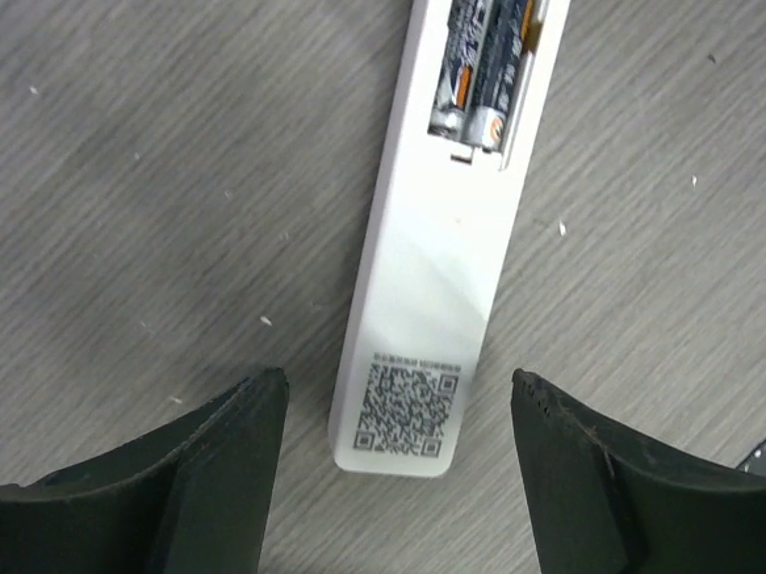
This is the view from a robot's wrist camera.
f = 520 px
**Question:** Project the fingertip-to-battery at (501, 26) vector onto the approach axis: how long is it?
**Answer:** 5.4 cm.

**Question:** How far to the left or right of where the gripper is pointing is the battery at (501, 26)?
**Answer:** Right by 2.6 cm.

